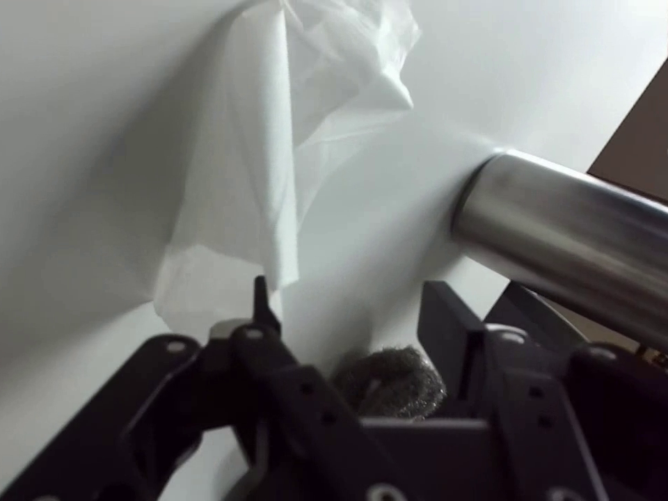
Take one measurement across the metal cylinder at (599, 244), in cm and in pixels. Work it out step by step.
Real size ≈ 8.7 cm
Endpoints: (571, 304), (624, 191)
Size in pixels = √((624 − 571)² + (304 − 191)²) = 125 px
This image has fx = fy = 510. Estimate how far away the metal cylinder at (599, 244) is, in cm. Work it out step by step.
Depth = focal length × real size ÷ size in pixels = 510 × 8.7 ÷ 125 = 35.5 cm
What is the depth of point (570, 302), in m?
0.361
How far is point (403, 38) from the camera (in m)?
0.255
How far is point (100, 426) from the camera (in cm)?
9.1
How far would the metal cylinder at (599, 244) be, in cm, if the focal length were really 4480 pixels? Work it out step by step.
Depth = focal length × real size ÷ size in pixels = 4480 × 8.7 ÷ 125 = 311.8 cm
